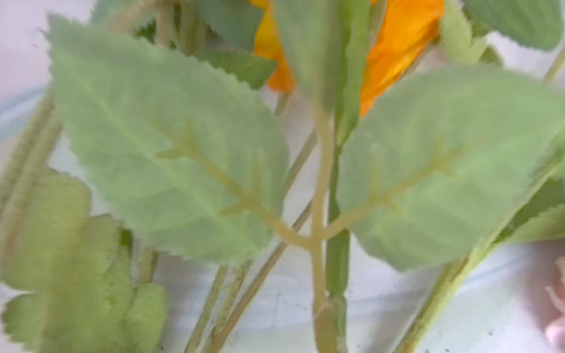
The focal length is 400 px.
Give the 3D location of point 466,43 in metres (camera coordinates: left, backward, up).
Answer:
(-0.074, -0.155, 0.049)

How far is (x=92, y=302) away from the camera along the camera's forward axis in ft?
0.395

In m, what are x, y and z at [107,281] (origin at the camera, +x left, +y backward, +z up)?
(0.050, -0.122, -0.029)

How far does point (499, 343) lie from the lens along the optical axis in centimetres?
14.5

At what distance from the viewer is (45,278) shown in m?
0.119

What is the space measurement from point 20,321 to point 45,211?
0.095ft

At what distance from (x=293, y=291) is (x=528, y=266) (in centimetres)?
9.8

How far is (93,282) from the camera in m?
0.121

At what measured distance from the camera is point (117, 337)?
0.121 m

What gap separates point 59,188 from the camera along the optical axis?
12.6 centimetres

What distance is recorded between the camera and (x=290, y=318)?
0.490ft

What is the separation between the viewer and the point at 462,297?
0.150m

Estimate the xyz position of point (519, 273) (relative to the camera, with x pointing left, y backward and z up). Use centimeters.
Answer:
(-9.8, -15.2, -3.7)

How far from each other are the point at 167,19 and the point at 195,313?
3.83 inches

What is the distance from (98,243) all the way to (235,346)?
5.9cm

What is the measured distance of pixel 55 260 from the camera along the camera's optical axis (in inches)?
4.75
